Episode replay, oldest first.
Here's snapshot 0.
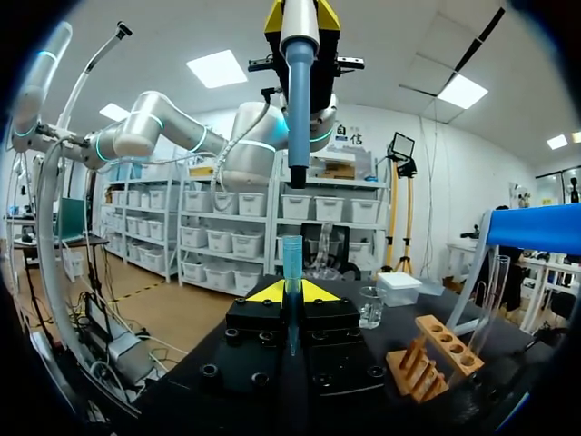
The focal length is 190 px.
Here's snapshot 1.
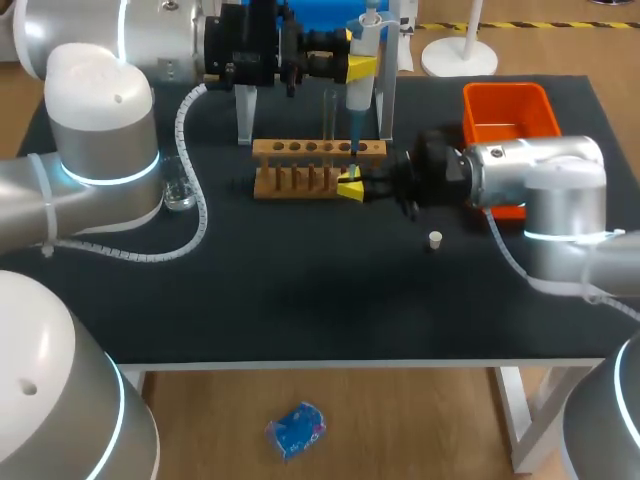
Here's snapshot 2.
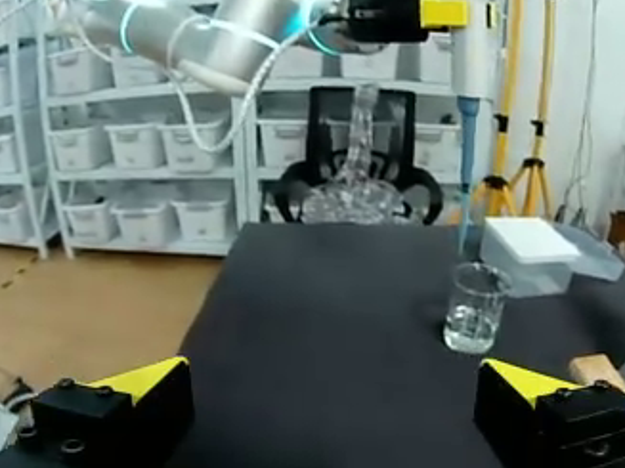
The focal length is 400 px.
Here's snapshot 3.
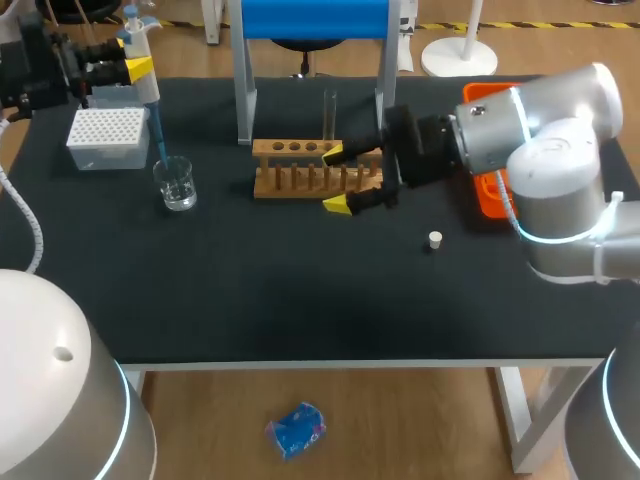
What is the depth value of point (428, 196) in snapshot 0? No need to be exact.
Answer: About 7ft from the camera.
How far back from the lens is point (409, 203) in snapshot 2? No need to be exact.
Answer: Around 5ft.
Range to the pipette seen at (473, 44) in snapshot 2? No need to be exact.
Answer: Estimated at 1ft.
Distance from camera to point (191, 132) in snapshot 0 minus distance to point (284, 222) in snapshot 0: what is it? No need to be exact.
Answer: Depth difference is -4ft.
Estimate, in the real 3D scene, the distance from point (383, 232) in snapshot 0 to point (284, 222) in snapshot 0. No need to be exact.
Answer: Straight line: 4ft.
